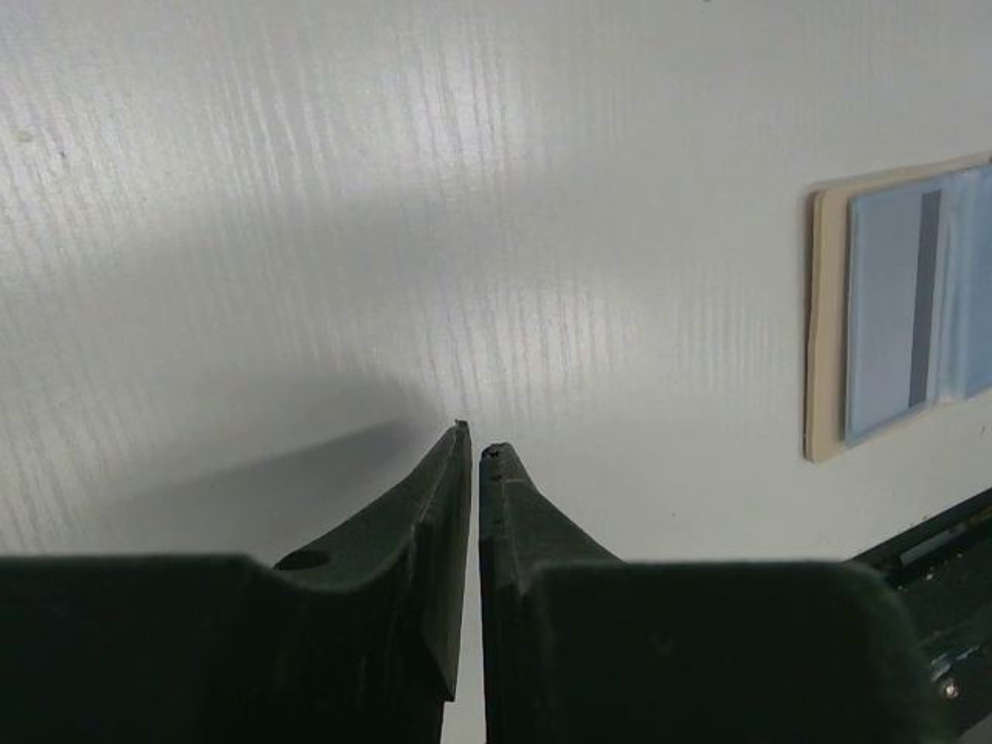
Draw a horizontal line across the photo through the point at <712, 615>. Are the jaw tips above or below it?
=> above
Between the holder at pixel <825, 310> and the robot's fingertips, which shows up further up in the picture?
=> the holder at pixel <825, 310>
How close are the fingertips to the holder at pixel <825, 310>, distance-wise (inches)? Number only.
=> 5.8
